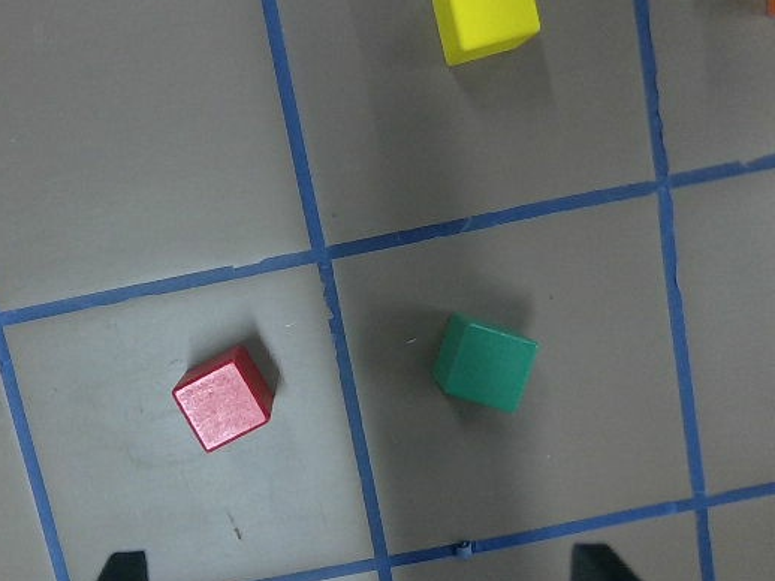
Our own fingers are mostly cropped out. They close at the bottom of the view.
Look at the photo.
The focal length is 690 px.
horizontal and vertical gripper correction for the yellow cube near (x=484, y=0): right: 9.6 cm, then up: 21.5 cm
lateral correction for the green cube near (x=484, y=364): right
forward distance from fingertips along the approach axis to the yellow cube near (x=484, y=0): 28.2 cm
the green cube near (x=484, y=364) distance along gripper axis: 28.9 cm
